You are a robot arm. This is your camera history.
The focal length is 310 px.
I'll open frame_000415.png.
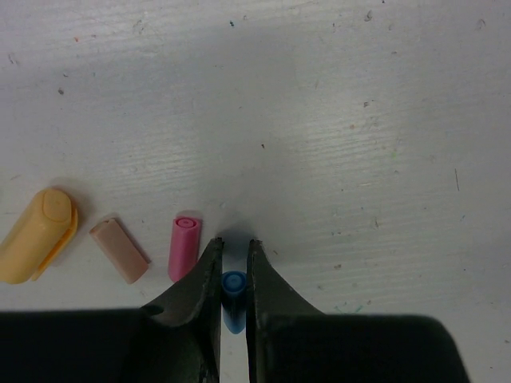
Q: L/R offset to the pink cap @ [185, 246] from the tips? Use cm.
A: left by 2.7 cm
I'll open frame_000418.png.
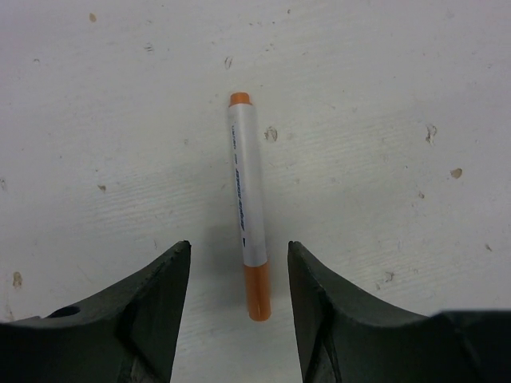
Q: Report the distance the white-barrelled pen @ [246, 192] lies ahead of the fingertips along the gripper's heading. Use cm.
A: 3.5 cm
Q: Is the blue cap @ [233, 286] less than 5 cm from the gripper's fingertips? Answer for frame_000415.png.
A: yes
